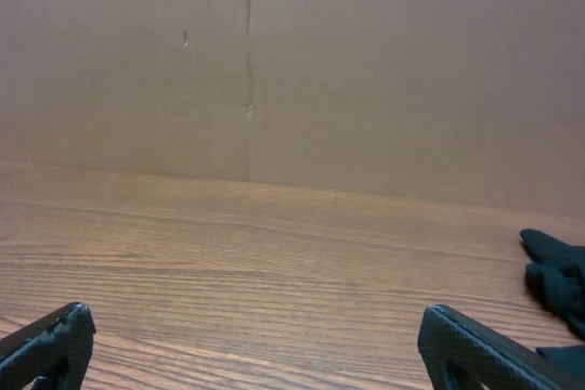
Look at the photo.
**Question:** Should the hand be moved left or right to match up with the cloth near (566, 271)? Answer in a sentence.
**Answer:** For alignment with the cloth near (566, 271), the direction of travel is right.

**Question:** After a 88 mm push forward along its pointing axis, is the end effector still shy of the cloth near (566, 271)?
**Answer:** Yes.

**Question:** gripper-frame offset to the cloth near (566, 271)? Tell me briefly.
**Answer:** Move 314 mm right, 147 mm down and 220 mm forward.

